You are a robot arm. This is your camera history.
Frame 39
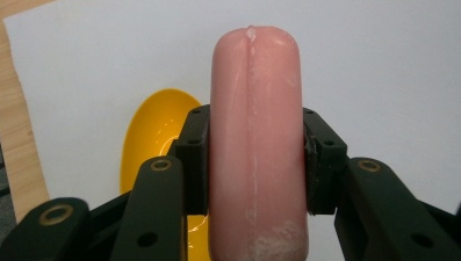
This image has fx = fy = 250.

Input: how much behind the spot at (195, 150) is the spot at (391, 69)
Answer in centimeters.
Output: 18.1
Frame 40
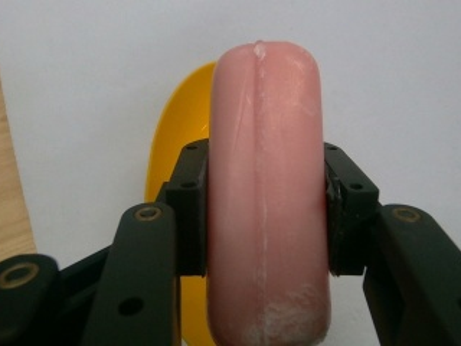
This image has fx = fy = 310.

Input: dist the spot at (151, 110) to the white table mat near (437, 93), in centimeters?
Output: 18.4
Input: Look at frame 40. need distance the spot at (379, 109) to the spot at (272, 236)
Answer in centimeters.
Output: 16.4
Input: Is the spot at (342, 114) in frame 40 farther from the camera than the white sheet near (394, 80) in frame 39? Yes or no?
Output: no
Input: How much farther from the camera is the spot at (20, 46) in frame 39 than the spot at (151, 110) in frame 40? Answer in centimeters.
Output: 6.5
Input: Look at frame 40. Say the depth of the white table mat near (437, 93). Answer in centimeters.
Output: 19.8
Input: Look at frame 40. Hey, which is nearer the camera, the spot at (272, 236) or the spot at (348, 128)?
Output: spot at (272, 236)
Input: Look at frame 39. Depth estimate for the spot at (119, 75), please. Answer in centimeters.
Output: 25.3
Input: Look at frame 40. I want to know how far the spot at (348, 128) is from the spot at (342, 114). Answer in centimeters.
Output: 1.0
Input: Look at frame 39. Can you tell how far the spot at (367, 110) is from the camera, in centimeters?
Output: 24.2
